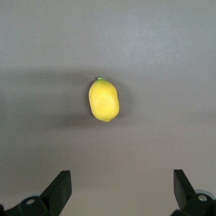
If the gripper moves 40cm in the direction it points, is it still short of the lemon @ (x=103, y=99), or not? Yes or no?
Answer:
no
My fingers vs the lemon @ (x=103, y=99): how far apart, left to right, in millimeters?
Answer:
left 46
